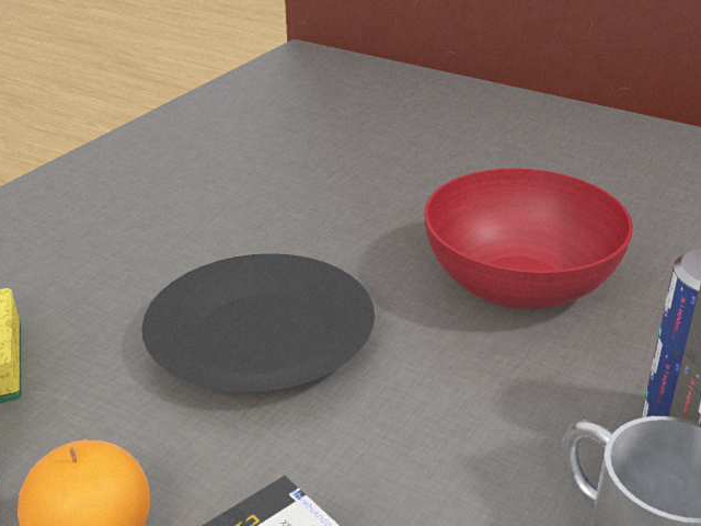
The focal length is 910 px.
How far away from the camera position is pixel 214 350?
71.4 centimetres

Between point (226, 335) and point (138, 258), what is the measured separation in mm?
154

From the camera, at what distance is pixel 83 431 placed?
646mm

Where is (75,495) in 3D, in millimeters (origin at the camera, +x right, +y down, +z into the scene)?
(-153, 129, 512)

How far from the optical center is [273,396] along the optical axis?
0.67 metres

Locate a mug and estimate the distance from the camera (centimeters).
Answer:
(662,475), 54.6 centimeters

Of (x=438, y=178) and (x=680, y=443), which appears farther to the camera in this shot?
(x=438, y=178)

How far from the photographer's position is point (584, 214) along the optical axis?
0.81m

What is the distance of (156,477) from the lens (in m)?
0.61

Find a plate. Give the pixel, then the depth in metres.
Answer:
(257,322), 0.743 metres

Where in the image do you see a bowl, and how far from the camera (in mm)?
(527, 236), 833 mm

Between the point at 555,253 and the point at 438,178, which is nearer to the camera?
the point at 555,253

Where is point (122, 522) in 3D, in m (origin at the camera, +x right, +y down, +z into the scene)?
(-0.129, 0.147, 0.521)

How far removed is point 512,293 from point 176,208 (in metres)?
0.37

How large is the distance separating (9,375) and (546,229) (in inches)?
18.48

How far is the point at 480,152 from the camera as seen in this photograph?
1.01m

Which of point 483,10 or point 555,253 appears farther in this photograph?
point 483,10

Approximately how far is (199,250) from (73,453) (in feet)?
1.13

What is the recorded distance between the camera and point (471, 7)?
45.07 inches

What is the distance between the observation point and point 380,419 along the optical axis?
65.1 cm
